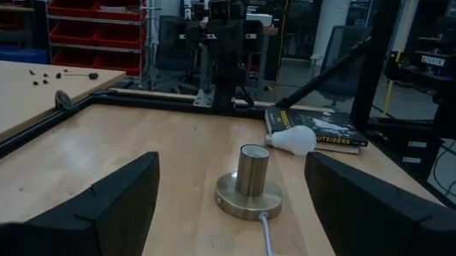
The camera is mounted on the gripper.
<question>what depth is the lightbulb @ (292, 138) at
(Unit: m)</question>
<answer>0.539 m</answer>
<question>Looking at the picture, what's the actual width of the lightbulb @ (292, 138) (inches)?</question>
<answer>2.0 in</answer>
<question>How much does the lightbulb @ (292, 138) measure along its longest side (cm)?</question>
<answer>10.1 cm</answer>
